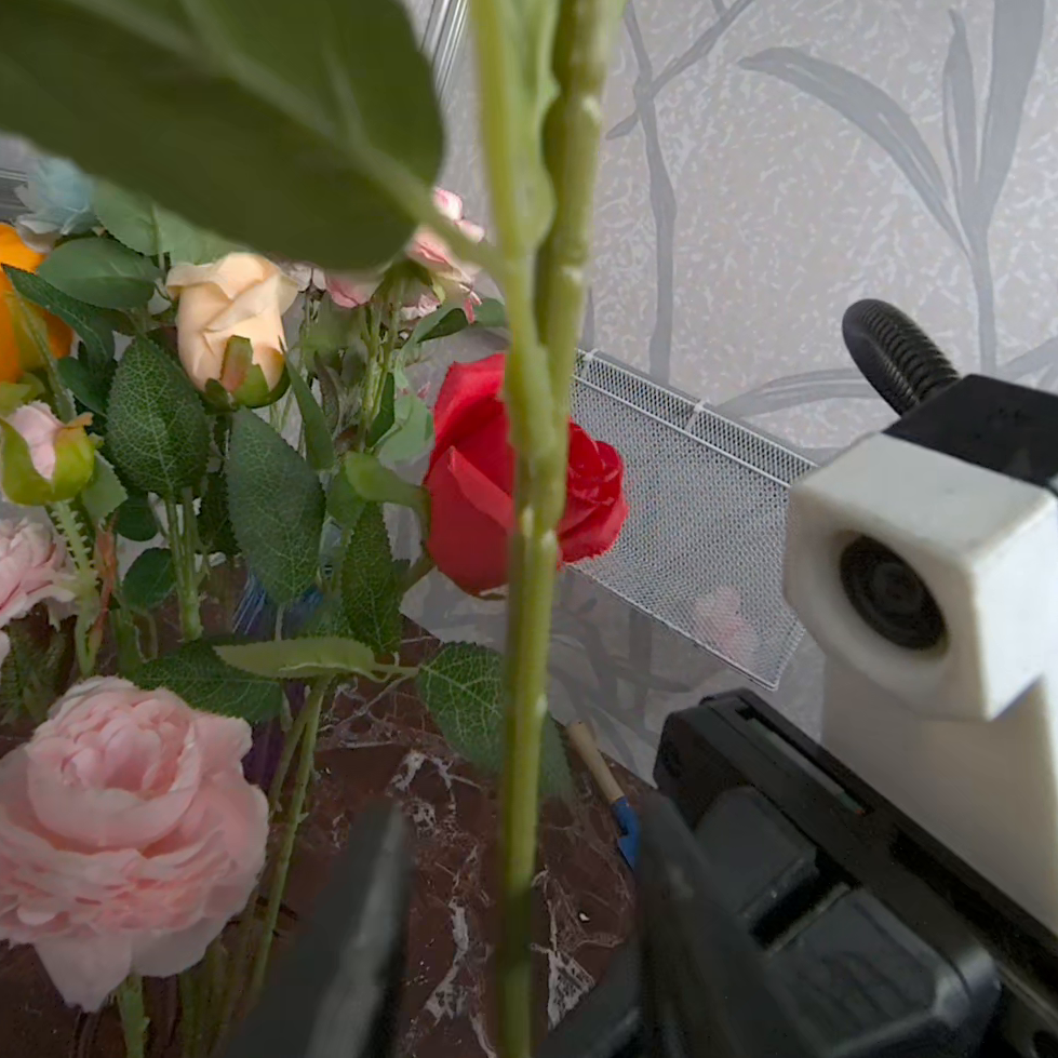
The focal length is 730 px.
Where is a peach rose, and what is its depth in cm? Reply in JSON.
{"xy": [107, 862], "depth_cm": 18.4}
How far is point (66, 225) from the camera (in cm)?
28.0
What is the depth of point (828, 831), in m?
0.136
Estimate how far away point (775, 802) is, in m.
0.142
